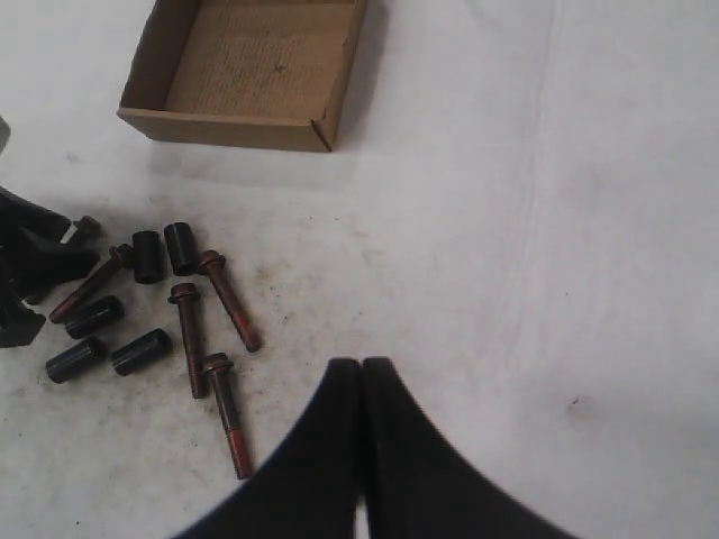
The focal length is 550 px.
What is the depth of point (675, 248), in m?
0.31
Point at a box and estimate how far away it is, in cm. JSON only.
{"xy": [230, 128], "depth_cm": 37.6}
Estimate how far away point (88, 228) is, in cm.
40.6
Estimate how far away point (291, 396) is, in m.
0.33
